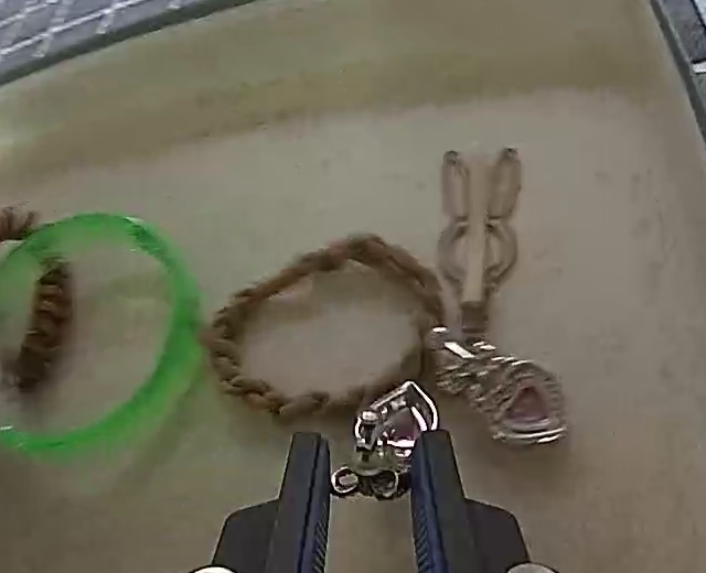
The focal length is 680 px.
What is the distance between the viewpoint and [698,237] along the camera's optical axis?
14.4 centimetres

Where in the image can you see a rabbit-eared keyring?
[478,228]

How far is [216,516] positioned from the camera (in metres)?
0.154

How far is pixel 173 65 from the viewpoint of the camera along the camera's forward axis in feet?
0.756

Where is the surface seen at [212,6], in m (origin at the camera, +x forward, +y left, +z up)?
(0.217, 0.049, 0.097)

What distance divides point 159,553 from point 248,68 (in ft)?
0.522

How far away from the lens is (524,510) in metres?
0.134

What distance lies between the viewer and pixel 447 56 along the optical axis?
0.679 ft

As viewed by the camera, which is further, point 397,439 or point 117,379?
point 117,379

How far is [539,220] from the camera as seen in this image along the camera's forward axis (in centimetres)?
16.9

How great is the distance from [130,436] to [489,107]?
5.44 inches

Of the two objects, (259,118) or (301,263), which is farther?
(259,118)

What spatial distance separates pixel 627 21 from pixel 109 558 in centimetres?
20.9

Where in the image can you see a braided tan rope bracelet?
(323, 333)

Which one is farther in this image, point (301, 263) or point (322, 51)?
point (322, 51)

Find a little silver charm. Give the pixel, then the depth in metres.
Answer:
(384, 432), 0.137 metres

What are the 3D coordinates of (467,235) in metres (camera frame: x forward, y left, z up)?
(0.171, -0.029, 0.013)

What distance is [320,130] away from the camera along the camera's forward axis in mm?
209

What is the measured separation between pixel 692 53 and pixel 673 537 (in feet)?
0.471

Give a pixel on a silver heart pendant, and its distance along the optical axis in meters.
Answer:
[522, 404], 0.139 meters

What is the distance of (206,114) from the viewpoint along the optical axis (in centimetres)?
23.0
